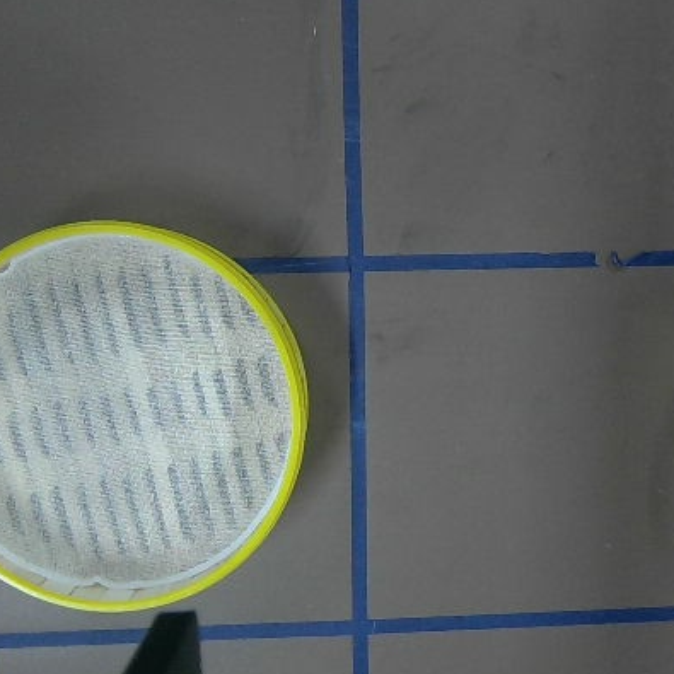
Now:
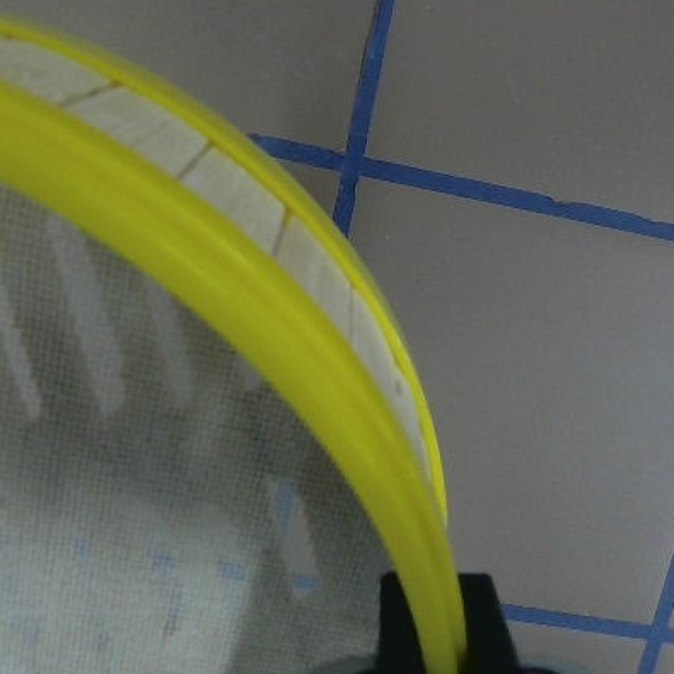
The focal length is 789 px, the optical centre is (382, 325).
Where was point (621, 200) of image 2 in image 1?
out of view
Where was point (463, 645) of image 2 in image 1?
on the gripper
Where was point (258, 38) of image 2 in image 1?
[636, 178]
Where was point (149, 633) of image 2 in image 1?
out of view
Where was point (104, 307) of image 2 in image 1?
out of view
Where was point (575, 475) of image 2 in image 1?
out of view
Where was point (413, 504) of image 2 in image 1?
moved
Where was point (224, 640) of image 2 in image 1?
out of view
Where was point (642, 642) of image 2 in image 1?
out of view
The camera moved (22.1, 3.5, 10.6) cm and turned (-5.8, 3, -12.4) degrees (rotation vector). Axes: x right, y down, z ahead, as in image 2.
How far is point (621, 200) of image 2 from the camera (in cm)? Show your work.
Match in image 1: out of view, so can't triangulate
Depth by eye ≈ 42.6 cm
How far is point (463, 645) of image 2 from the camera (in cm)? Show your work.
Match in image 1: it moves with the camera, so can't triangulate
Depth by eye ≈ 12.9 cm
